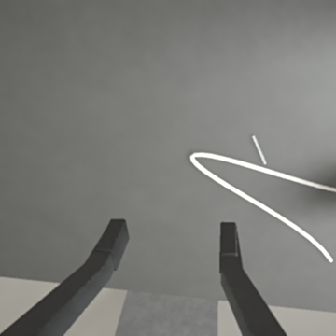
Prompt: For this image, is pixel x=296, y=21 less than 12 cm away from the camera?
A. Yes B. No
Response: B

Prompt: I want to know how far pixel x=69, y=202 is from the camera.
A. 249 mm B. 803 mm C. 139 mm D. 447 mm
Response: D

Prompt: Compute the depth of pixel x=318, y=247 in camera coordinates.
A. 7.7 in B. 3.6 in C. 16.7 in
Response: C

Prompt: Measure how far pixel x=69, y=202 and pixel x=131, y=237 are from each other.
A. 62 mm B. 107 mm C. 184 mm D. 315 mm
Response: B

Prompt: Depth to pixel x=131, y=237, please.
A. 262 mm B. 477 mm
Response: B

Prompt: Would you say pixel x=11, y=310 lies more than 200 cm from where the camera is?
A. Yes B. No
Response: A

